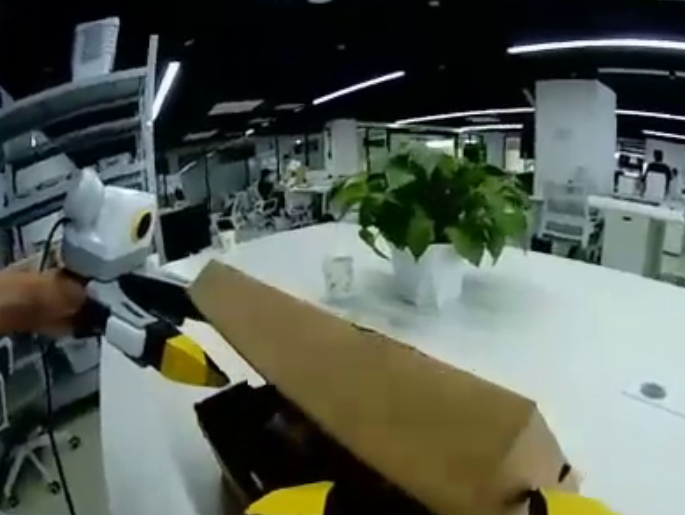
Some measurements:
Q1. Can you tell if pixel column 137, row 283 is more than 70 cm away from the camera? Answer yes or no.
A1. No.

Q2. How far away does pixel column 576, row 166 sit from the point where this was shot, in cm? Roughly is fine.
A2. 430

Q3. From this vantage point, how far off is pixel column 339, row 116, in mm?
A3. 6488

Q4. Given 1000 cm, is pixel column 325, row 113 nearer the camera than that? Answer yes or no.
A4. Yes.

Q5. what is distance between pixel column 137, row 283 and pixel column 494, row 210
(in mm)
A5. 563

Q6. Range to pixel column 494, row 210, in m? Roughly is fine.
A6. 0.62

